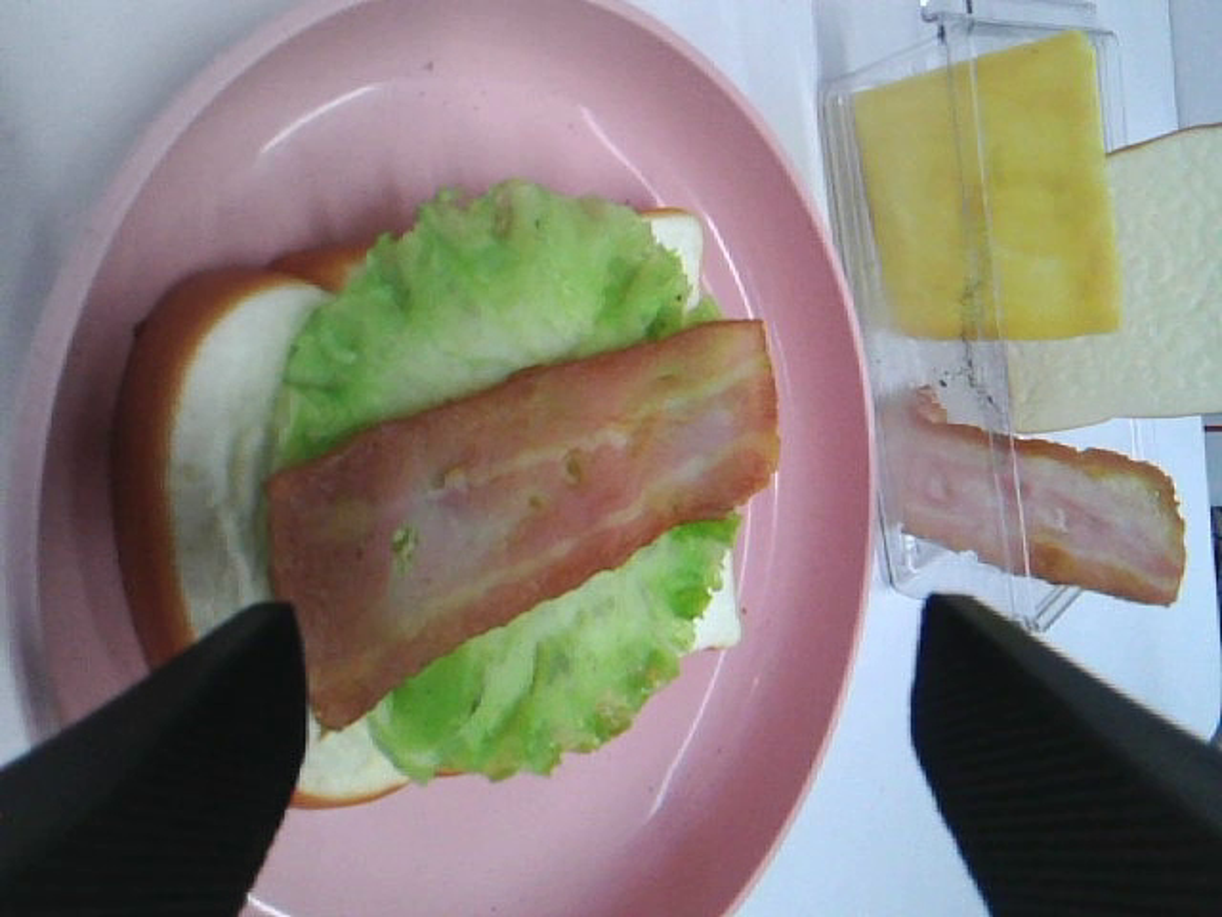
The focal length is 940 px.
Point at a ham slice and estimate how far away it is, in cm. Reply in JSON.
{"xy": [461, 514], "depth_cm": 16.3}
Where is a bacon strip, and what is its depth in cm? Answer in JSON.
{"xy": [1100, 514], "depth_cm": 26.7}
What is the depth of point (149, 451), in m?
0.144
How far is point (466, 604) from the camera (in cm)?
16.7
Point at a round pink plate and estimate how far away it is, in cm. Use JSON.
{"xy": [312, 138], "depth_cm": 17.0}
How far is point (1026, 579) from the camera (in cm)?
29.1
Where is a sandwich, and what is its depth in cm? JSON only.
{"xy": [527, 300], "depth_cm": 18.2}
